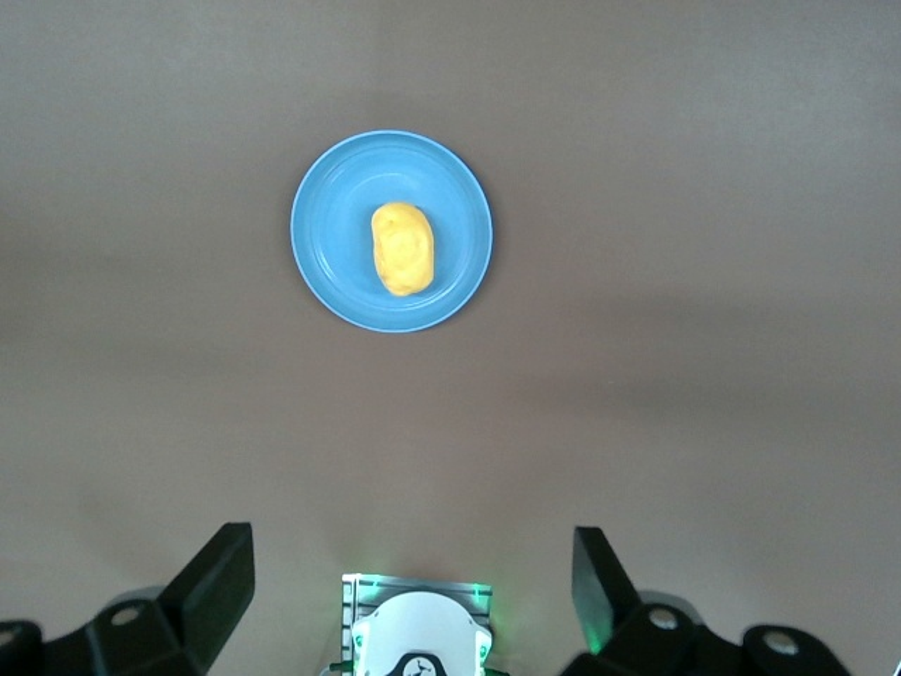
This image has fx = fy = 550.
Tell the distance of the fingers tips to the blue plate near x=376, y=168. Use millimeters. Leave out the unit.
438
